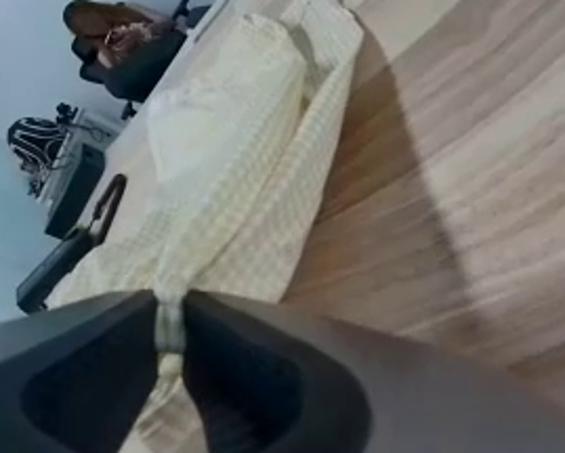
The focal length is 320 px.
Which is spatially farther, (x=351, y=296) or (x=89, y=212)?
(x=89, y=212)

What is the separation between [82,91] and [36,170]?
67.8cm

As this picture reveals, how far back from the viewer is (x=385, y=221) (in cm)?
18.0

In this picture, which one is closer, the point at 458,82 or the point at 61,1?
the point at 458,82

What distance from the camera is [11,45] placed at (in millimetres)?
1327

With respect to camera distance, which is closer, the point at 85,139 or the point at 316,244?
the point at 316,244

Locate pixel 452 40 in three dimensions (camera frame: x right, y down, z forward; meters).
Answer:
(0.107, -0.099, 0.167)

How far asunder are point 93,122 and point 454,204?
7.516 ft

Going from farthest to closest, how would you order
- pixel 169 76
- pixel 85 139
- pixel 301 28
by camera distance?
pixel 85 139 > pixel 169 76 > pixel 301 28

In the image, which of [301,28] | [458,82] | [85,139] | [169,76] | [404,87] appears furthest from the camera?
[85,139]

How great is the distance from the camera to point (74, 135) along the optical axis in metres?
1.76

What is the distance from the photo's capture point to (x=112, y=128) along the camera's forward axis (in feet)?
6.43

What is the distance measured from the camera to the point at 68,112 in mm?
1754

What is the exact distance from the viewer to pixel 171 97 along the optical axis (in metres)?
0.37

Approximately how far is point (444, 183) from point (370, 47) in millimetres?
115

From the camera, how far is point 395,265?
0.17 meters

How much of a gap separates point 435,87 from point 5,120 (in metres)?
2.91

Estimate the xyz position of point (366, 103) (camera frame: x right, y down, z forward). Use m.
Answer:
(0.058, -0.076, 0.204)

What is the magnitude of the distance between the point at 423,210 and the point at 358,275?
0.05 metres

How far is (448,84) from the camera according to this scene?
167 millimetres

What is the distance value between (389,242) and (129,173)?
48.8cm

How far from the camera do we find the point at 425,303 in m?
0.16

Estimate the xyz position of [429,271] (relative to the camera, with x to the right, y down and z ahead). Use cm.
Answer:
(6.9, 2.3, 15.8)
